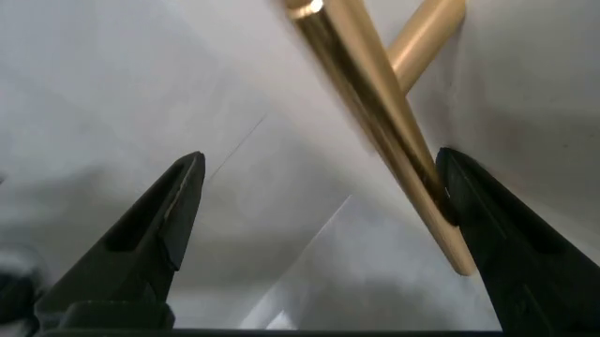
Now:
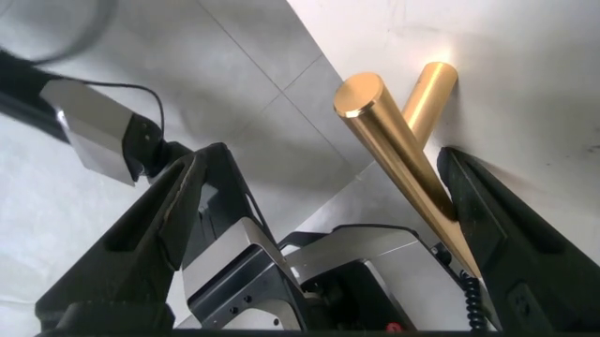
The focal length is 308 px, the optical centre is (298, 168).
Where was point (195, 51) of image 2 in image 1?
[69, 181]
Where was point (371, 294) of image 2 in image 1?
out of view
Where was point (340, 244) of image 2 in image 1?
out of view
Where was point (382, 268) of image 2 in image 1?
out of view
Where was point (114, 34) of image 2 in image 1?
out of view
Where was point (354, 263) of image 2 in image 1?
out of view
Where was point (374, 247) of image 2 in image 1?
out of view
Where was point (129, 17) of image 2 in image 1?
out of view
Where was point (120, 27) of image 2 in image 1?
out of view
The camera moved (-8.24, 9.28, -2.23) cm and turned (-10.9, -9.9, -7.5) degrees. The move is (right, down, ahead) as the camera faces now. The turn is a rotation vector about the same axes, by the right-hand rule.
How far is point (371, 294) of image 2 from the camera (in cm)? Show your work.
Match in image 1: out of view, so can't triangulate
Depth: about 58.6 cm
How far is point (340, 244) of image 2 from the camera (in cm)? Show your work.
Match in image 1: out of view, so can't triangulate
Depth: about 63.5 cm
